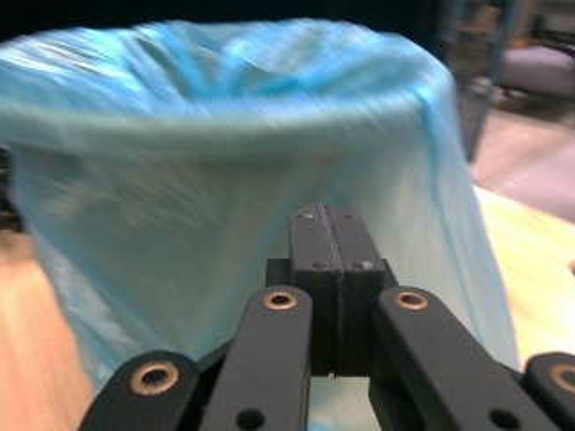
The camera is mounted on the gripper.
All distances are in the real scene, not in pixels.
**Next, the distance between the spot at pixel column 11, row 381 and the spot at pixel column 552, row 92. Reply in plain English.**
Straight-line distance, the spot at pixel column 11, row 381 to the spot at pixel column 552, row 92: 3.45 m.

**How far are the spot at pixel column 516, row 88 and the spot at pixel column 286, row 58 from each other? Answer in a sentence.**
The distance from the spot at pixel column 516, row 88 to the spot at pixel column 286, row 58 is 3.34 m.

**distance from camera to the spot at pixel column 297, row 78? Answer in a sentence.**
The spot at pixel column 297, row 78 has a depth from the camera of 0.24 m.

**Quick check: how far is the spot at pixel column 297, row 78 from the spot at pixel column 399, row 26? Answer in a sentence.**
Measured point to point, the spot at pixel column 297, row 78 and the spot at pixel column 399, row 26 are 1.30 m apart.

